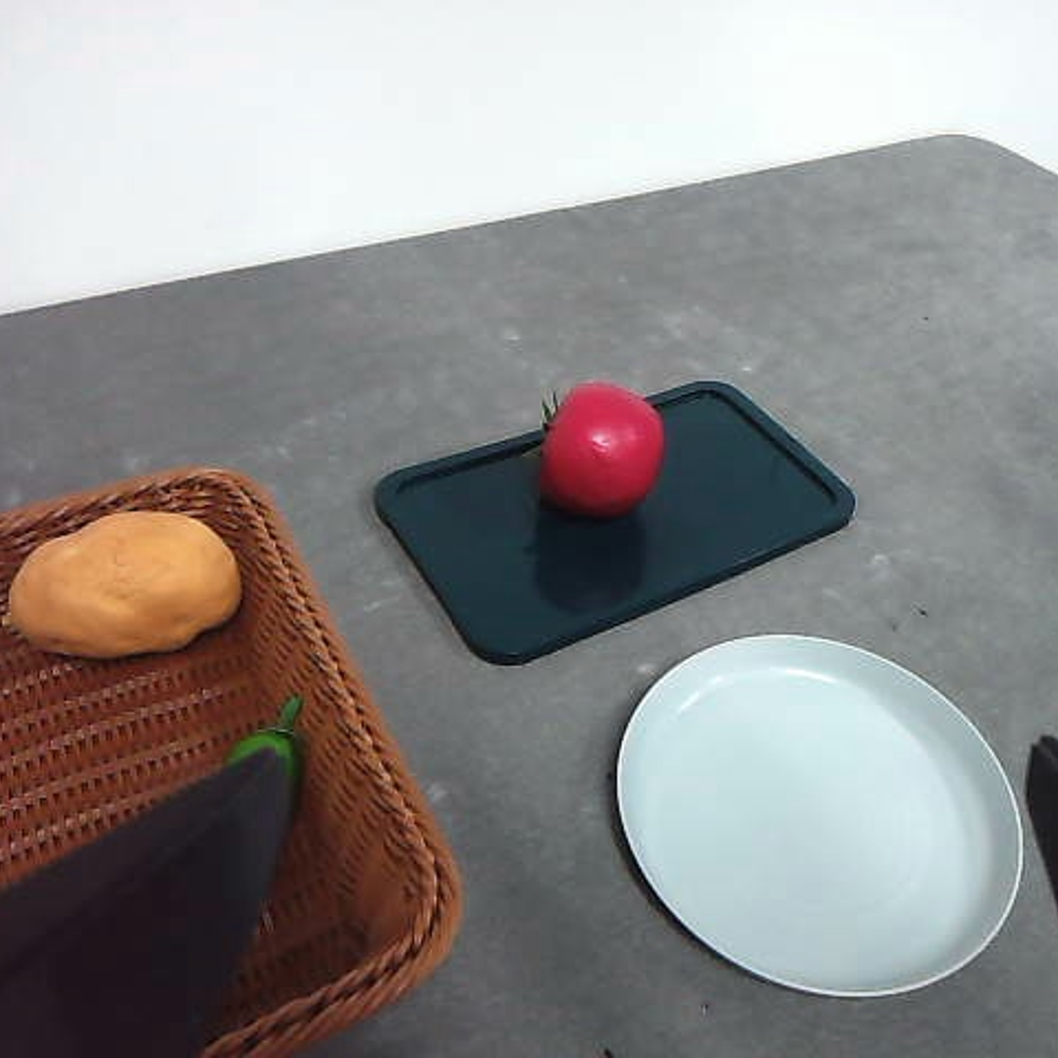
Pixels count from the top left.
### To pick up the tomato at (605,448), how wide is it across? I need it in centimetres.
7.0cm, roughly.

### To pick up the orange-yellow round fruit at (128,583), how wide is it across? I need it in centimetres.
6.5cm, roughly.

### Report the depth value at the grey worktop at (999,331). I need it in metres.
Its depth is about 0.841m.

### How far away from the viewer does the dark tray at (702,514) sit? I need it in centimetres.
Looks like 62.0cm.

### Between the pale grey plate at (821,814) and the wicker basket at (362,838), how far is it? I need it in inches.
Roughly 8.1in.

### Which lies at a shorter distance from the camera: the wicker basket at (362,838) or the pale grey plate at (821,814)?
The nearer one is the wicker basket.

